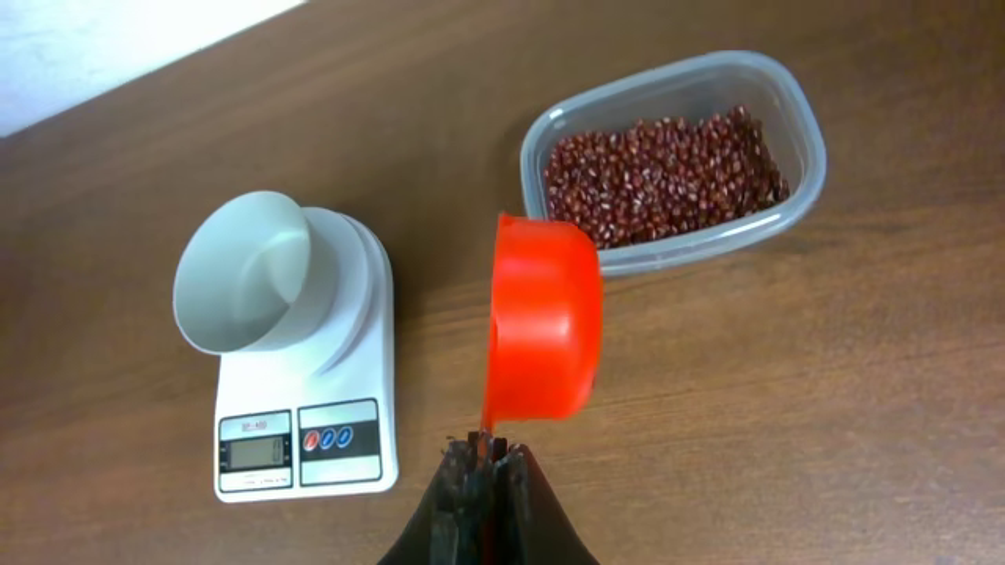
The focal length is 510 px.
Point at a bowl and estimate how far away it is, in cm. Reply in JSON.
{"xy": [252, 283], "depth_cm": 40.1}
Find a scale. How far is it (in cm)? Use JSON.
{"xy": [299, 432], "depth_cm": 37.2}
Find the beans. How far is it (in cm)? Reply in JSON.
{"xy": [660, 157], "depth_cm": 31.8}
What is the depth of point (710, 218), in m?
0.300
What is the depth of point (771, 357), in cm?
30.5
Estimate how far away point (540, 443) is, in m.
0.333
